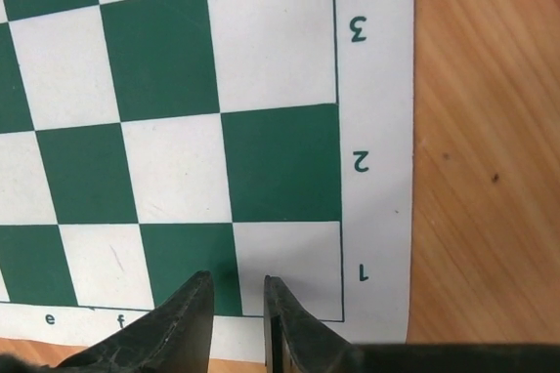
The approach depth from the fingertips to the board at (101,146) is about 38 mm.
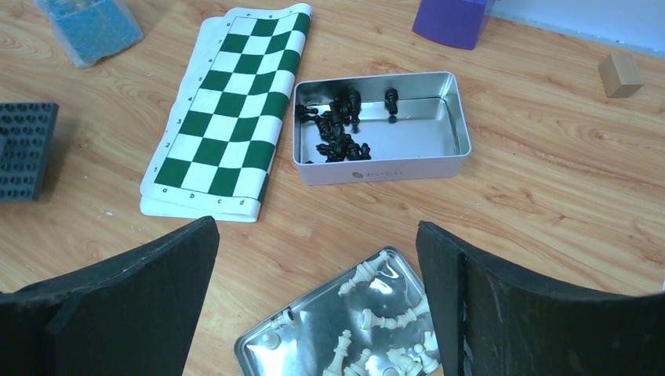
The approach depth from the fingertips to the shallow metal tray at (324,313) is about 36 mm.
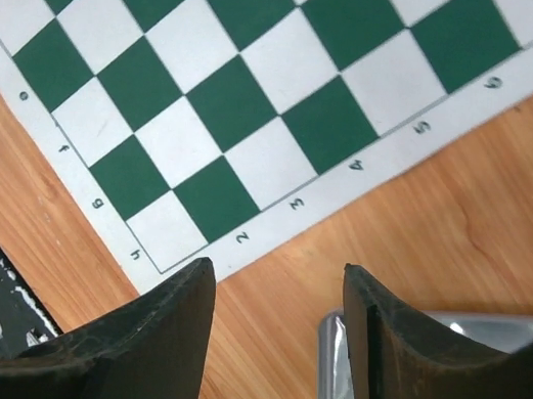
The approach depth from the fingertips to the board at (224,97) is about 112 mm.
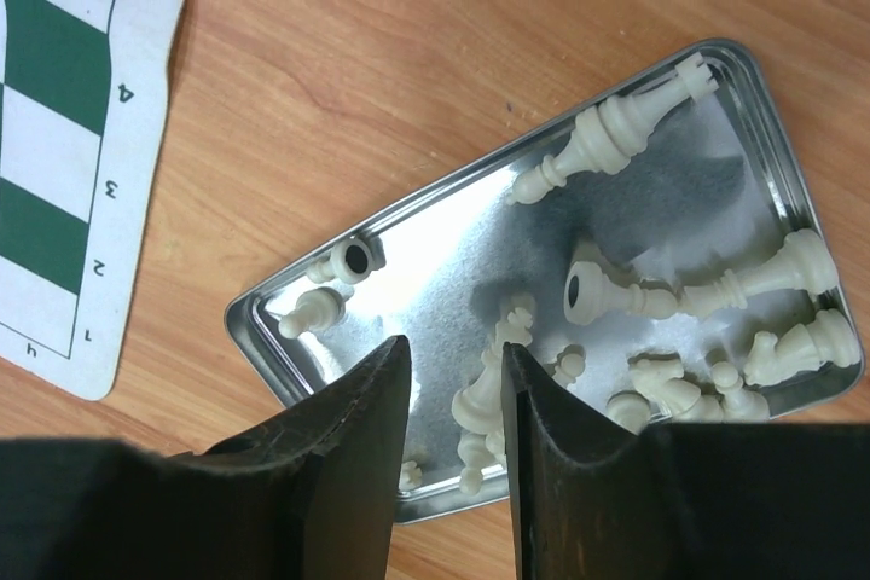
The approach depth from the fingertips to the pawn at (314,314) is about 27 mm.
